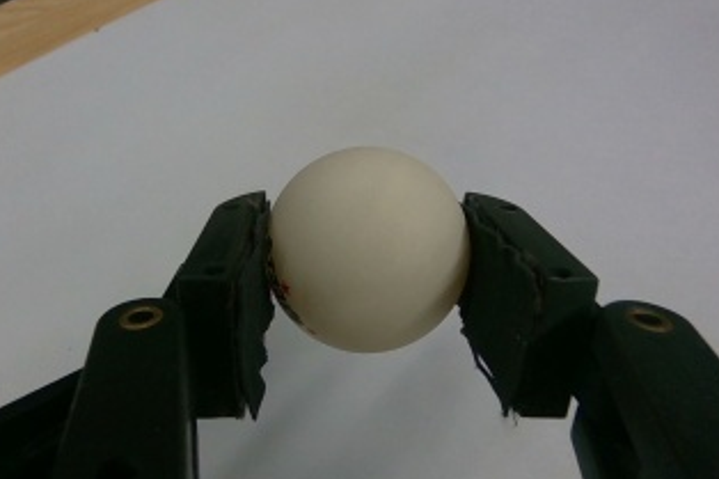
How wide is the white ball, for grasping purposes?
About 37 mm
